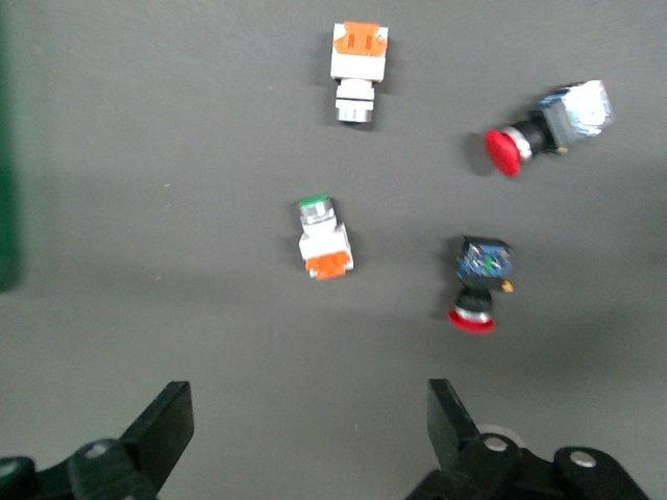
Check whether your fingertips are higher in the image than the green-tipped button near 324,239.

no

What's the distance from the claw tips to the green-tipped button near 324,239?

17.1 centimeters

